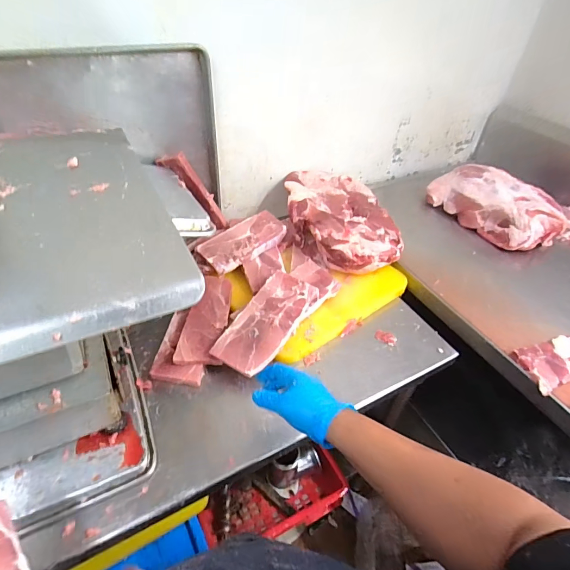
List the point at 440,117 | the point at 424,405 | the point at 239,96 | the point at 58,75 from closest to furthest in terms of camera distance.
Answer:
the point at 58,75
the point at 239,96
the point at 440,117
the point at 424,405

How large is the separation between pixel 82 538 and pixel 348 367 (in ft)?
1.603

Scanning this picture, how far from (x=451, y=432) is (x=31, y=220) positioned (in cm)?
129.0

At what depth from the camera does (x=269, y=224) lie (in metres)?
0.919

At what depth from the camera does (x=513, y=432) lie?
1063 millimetres

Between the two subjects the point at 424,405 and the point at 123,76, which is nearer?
the point at 123,76

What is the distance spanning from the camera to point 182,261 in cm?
35.7

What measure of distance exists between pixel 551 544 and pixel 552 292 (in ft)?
2.539

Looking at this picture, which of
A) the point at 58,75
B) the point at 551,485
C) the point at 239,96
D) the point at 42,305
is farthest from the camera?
the point at 551,485

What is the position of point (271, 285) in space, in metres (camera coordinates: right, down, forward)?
(-0.028, -0.001, 0.783)

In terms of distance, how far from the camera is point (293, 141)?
986mm

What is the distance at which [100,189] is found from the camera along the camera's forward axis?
449 millimetres

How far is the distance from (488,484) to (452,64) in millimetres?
1075

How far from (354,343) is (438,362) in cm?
17.2

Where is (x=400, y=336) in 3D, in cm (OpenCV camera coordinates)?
(24.3, 10.7, 79.9)

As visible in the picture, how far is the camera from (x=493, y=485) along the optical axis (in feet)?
1.229

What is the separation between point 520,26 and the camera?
1052 millimetres

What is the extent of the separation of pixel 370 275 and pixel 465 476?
1.786ft

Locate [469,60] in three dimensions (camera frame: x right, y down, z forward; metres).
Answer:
(0.528, -0.642, 1.064)

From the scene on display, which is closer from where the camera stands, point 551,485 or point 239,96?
point 239,96

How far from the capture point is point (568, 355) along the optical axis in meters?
0.737

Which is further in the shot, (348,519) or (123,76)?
(348,519)

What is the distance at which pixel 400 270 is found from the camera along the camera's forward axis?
2.943ft
